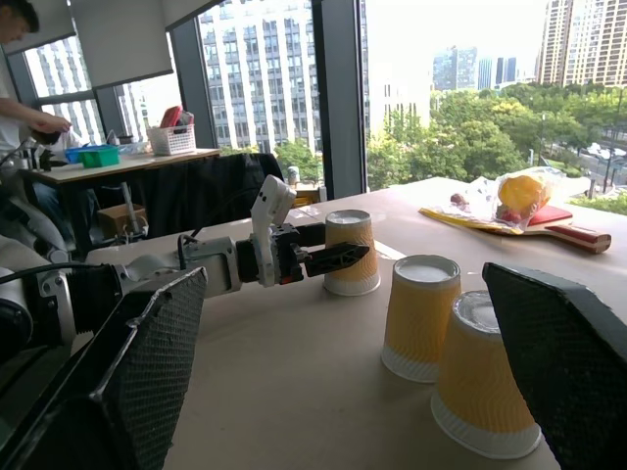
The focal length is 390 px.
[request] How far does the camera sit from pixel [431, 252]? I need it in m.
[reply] 0.555 meters.
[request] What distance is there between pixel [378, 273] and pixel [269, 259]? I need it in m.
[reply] 0.139 meters.
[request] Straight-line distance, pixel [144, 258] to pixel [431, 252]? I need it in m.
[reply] 0.378 meters.
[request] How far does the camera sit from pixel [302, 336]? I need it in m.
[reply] 0.383 meters.
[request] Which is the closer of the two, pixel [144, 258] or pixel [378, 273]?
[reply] Pixel [144, 258].
